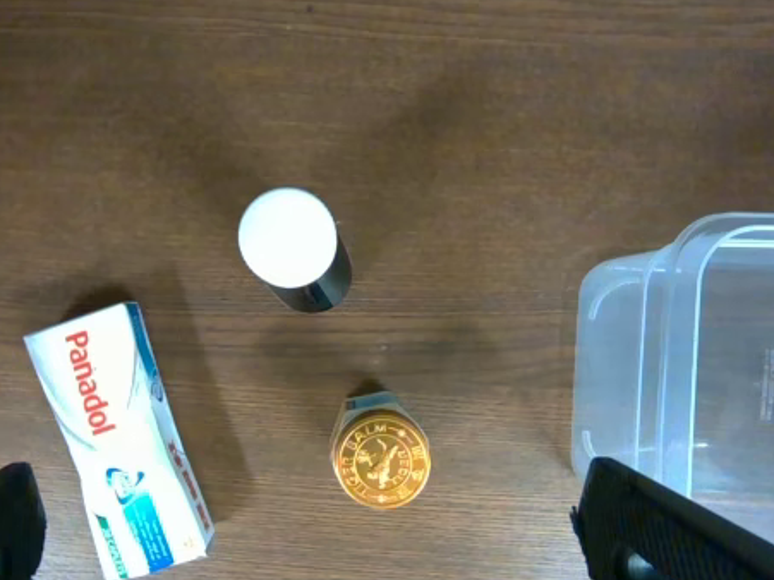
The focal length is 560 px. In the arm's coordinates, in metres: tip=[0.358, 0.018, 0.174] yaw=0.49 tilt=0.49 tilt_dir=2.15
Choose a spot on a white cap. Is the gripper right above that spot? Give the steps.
White cap: pixel (289, 227)
Going straight down, the gripper lands at: (330, 372)
Gap right in the image ≈ -0.010 m
Gap up in the image ≈ 0.056 m
Image right, in the arm's axes = (cos(yaw), sin(yaw)) = (cos(0.49), sin(0.49)) = (0.882, 0.471)
Image up, in the arm's axes = (-sin(yaw), cos(yaw)) = (-0.471, 0.882)
Move = gap right × image right + gap up × image up = -0.010 × (0.882, 0.471) + 0.056 × (-0.471, 0.882) = (-0.035, 0.045) m
Goal = tip + move = (0.358, 0.018) + (-0.035, 0.045) = (0.323, 0.063) m
Length of the move = √((-0.035)² + 0.045²) = 0.057 m
Lined up (within 0.02 m)? 0.057 ≥ 0.02, so no
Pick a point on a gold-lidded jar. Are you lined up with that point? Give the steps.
Gold-lidded jar: pixel (380, 455)
Going straight down, the gripper lands at: (330, 372)
Gap right in the image ≈ 0.022 m
Gap up in the image ≈ -0.027 m
Image right, in the arm's axes = (cos(yaw), sin(yaw)) = (cos(0.49), sin(0.49)) = (0.882, 0.471)
Image up, in the arm's axes = (-sin(yaw), cos(yaw)) = (-0.471, 0.882)
Move = gap right × image right + gap up × image up = 0.022 × (0.882, 0.471) + (-0.027) × (-0.471, 0.882) = (0.032, -0.013) m
Goal = tip + move = (0.358, 0.018) + (0.032, -0.013) = (0.390, 0.005) m
Length of the move = √(0.032² + (-0.013)²) = 0.035 m
Lined up (within 0.02 m)? 0.035 ≥ 0.02, so no
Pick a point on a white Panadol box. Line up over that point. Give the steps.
White Panadol box: pixel (91, 354)
Going straight down, the gripper lands at: (330, 372)
Gap right in the image ≈ -0.108 m
Gap up in the image ≈ 0.011 m
Image right, in the arm's axes = (cos(yaw), sin(yaw)) = (cos(0.49), sin(0.49)) = (0.882, 0.471)
Image up, in the arm's axes = (-sin(yaw), cos(yaw)) = (-0.471, 0.882)
Move = gap right × image right + gap up × image up = -0.108 × (0.882, 0.471) + 0.011 × (-0.471, 0.882) = (-0.100, -0.041) m
Goal = tip + move = (0.358, 0.018) + (-0.100, -0.041) = (0.258, -0.023) m
Length of the move = √((-0.100)² + (-0.041)²) = 0.108 m
Lined up to begin with (within 0.02 m)? 0.108 ≥ 0.02, so no
